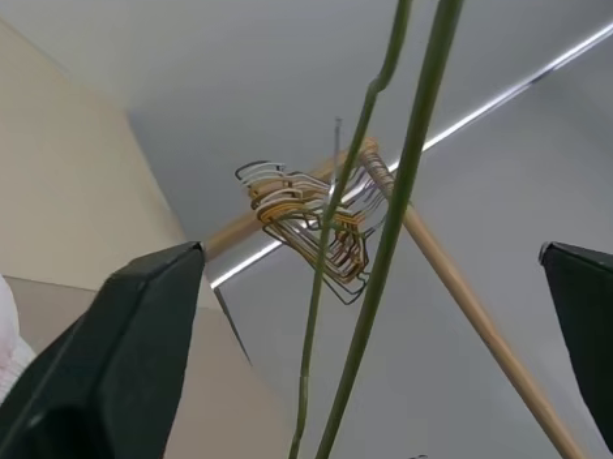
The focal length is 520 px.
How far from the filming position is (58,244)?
1.484 feet

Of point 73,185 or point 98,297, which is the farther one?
point 73,185

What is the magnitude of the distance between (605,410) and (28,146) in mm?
550

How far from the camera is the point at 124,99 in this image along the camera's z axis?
831mm

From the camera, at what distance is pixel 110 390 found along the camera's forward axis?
63 millimetres

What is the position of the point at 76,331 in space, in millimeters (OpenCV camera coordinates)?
(-30, 14, 69)

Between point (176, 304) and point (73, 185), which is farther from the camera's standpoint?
point (73, 185)

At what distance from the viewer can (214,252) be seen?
2.723ft

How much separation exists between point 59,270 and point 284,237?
13.89 inches

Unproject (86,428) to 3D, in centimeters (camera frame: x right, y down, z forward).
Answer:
(-2.6, 2.4, 6.1)

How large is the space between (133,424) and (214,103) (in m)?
0.925

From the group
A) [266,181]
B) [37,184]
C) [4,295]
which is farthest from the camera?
[266,181]

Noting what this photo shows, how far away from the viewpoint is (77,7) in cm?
65.9

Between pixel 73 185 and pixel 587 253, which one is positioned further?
pixel 73 185

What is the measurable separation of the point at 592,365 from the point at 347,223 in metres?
0.729

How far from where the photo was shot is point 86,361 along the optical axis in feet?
0.210

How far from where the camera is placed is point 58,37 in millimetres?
681

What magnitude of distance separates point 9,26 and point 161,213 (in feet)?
0.989

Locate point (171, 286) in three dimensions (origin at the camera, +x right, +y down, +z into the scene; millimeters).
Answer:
(-22, 9, 87)

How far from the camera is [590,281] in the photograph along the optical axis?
3.43 inches

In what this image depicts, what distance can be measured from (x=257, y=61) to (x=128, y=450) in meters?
0.903

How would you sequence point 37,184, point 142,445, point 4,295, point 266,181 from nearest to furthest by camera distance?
point 142,445, point 4,295, point 37,184, point 266,181

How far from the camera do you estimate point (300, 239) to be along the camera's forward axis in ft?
2.522
